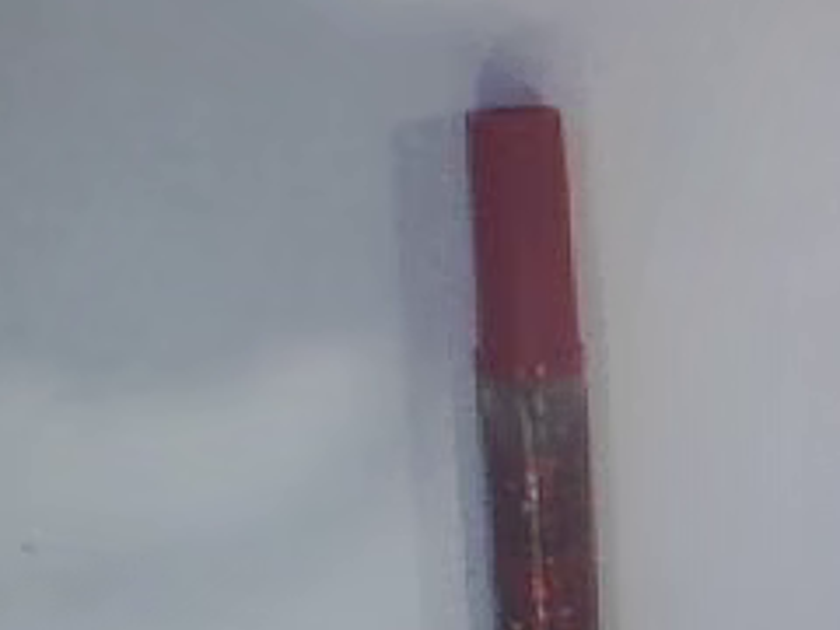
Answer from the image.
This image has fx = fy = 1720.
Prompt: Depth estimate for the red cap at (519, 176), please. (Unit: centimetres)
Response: It's roughly 21.1 centimetres from the lens.

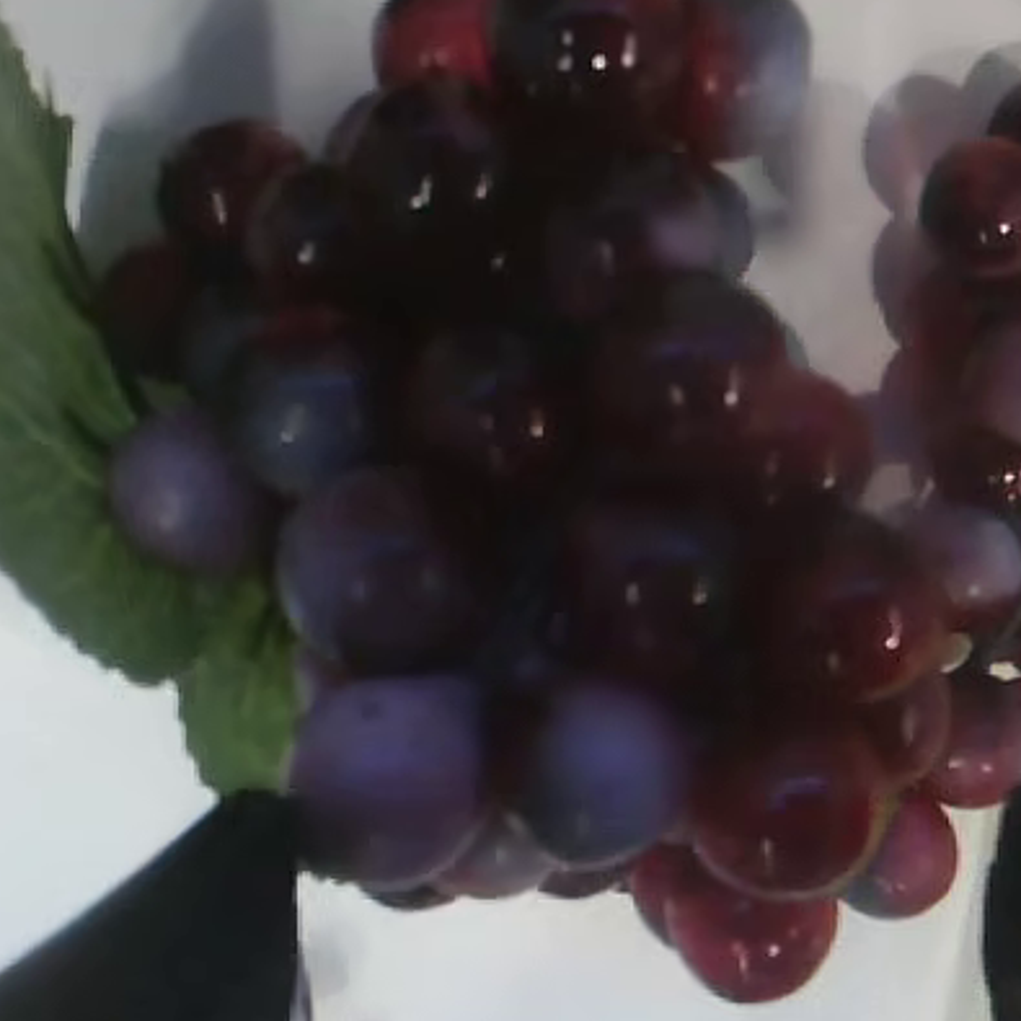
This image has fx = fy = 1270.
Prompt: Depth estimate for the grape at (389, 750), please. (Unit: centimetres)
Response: It's roughly 10.9 centimetres from the lens.

